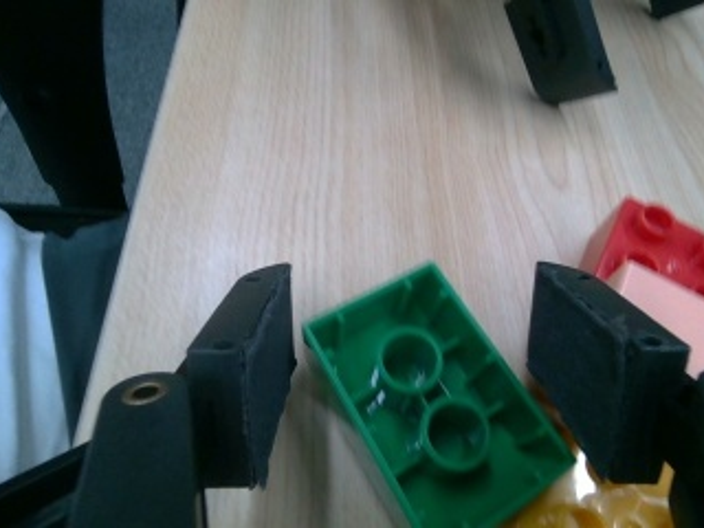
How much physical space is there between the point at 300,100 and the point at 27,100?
0.24 meters

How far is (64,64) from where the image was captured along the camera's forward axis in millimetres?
295

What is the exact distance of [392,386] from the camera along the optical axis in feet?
0.30

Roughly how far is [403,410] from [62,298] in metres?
0.16

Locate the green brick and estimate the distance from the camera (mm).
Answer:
(432,401), 95 mm

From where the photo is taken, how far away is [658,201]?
0.482 feet

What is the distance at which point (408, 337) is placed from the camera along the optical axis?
0.314 ft

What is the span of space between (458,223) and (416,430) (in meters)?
0.07

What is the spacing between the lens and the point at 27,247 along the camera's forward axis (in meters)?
0.21

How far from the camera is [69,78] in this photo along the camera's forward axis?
0.30 meters

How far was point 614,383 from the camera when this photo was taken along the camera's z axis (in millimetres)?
65

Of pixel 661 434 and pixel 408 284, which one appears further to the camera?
pixel 408 284

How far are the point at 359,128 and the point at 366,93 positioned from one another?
0.02 metres

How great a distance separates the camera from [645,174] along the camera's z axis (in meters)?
0.15

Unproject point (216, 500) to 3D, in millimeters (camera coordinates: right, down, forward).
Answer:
(-28, 49, 100)

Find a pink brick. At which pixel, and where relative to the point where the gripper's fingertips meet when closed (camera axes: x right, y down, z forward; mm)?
(685, 320), offset (52, 4, -21)

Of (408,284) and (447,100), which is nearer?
(408,284)

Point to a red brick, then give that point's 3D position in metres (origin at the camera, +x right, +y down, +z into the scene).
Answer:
(665, 249), at (0.077, -0.004, 0.114)

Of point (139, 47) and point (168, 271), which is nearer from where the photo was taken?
point (168, 271)

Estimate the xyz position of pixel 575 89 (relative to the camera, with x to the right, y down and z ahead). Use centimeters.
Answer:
(7.1, -5.6, 14.9)
